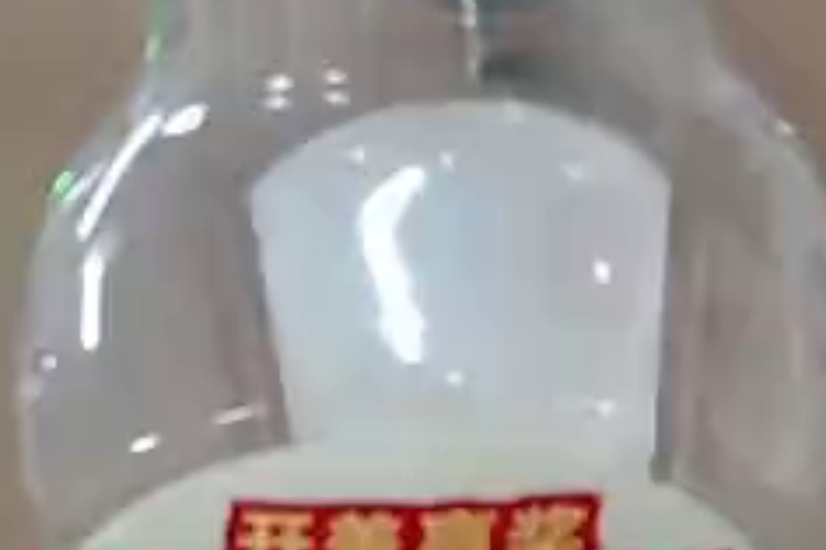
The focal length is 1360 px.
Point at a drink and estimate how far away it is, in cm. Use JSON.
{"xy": [456, 296], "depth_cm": 10.0}
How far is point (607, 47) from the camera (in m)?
0.107
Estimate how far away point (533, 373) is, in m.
0.099
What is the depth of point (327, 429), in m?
0.098
